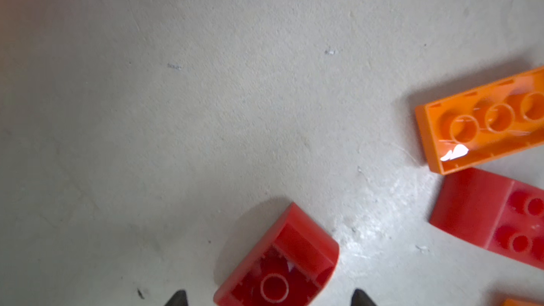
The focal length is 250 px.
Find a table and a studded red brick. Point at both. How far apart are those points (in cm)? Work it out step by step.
Table: at (194, 93), depth ≈ 13.2 cm
Studded red brick: at (505, 219), depth ≈ 11.4 cm
Offset across the image ≈ 15.5 cm
Depth offset = 13.2 - 11.4 = 1.8 cm
Straight-line distance = √(offset across the image² + depth offset²) = √(15.5² + 1.8²) = 15.6 cm
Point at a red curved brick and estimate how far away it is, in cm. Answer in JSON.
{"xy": [275, 274], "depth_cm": 11.7}
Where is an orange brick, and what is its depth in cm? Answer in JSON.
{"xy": [498, 116], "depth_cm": 11.8}
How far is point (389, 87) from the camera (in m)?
0.127
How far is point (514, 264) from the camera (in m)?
0.132
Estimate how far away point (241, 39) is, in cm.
12.8
